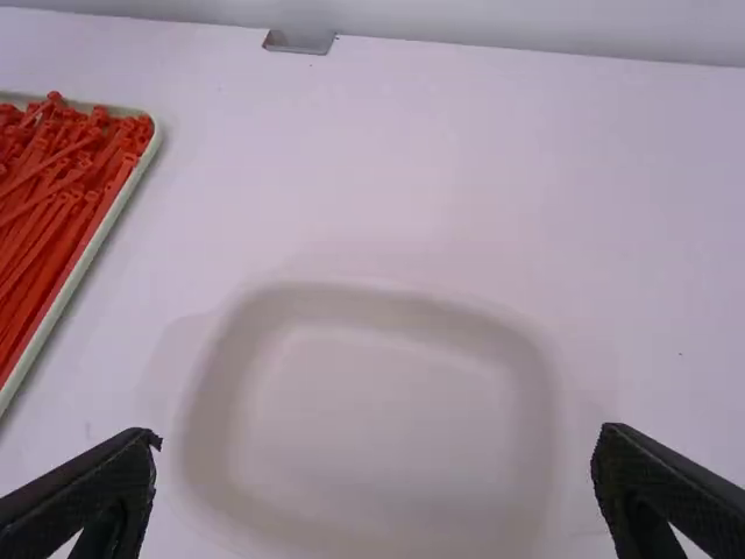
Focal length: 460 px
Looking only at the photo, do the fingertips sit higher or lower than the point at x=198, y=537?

higher

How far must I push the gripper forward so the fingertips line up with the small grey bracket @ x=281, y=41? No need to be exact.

17 inches

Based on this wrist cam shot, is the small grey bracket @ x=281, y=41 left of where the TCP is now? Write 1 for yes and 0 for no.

1

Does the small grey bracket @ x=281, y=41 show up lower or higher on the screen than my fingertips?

higher

